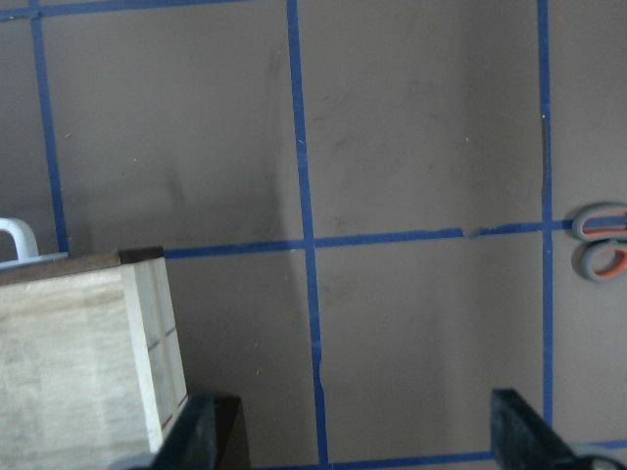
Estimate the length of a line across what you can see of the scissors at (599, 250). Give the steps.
True span ~ 7.6 cm
Endpoints: (599, 205), (599, 280)
Span in the image = 280 - 205 = 75 px
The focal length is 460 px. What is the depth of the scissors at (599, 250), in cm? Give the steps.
Depth = focal length * true span / span in the image = 460 * 7.6 / 75 = 46.6 cm
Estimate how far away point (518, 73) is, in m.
0.436
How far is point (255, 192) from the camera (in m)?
0.447
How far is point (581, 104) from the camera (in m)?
0.440
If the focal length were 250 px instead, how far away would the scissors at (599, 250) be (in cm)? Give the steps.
Depth = focal length * true span / span in the image = 250 * 7.6 / 75 = 25.3 cm
